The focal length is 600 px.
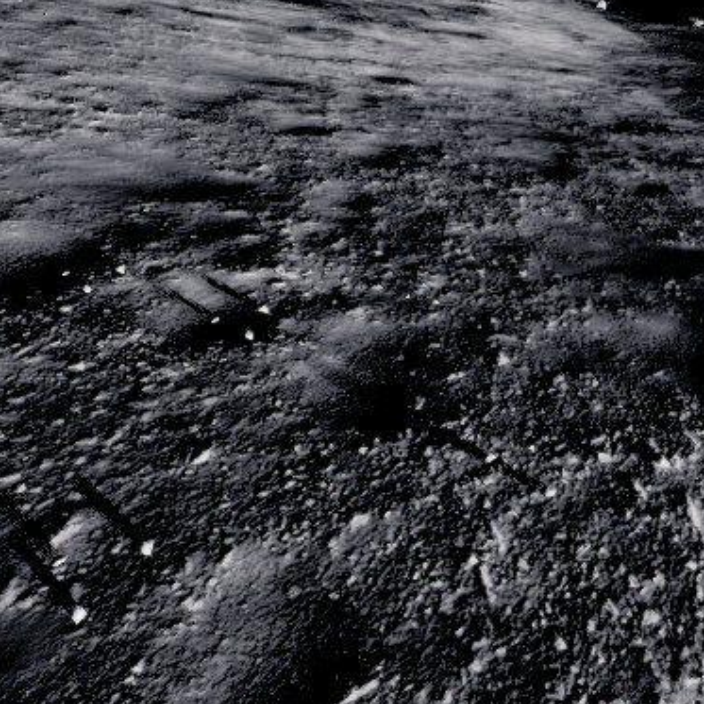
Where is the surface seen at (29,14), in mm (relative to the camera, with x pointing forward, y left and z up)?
(8509, 4177, 4446)

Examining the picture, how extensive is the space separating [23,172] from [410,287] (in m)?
3.01

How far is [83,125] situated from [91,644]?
5.11 metres

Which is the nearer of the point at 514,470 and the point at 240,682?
the point at 240,682

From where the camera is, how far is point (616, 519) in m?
2.49

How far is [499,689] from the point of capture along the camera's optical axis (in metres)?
1.87

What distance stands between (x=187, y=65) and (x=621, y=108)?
8.03m

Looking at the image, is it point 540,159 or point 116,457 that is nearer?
point 116,457

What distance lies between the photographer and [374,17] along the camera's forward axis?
13975 mm

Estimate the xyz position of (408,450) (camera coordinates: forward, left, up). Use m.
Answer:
(2.77, -0.27, -0.45)

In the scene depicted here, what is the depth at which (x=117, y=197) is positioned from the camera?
467cm

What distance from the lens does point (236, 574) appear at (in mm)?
2179

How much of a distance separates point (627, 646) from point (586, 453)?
101 cm

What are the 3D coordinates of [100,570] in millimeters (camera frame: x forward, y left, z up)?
(2171, 841, -748)

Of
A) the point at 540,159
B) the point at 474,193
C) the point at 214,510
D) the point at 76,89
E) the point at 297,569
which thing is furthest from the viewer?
the point at 540,159

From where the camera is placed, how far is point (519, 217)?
5.57 meters

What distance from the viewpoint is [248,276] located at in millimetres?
3986

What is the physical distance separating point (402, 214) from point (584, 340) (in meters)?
2.15

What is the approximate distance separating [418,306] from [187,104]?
437 cm

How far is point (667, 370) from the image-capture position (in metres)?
3.55

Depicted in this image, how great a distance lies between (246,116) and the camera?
6972 mm

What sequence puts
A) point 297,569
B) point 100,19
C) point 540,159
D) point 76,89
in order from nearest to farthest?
point 297,569
point 76,89
point 540,159
point 100,19

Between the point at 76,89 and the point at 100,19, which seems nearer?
the point at 76,89
